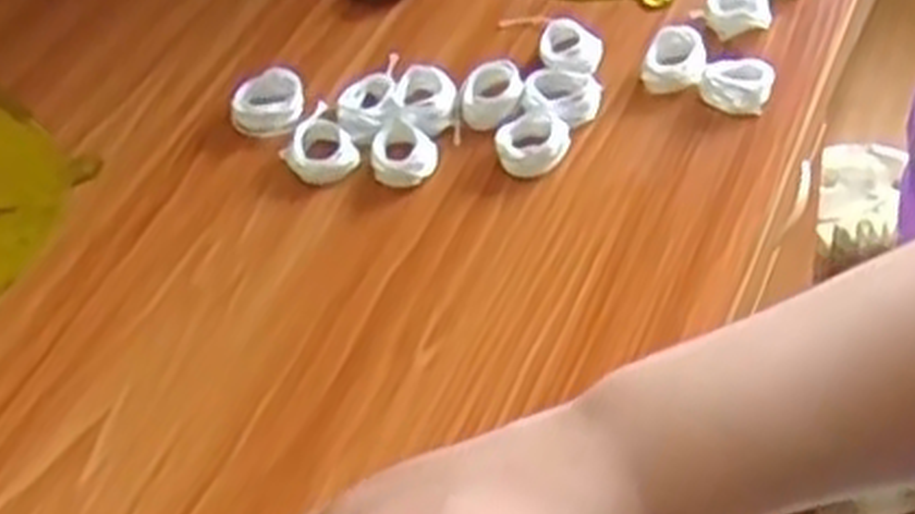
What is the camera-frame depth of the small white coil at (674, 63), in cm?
56.2
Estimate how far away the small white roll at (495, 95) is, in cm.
55.3
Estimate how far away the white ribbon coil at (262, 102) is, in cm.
55.6
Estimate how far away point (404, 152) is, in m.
0.529
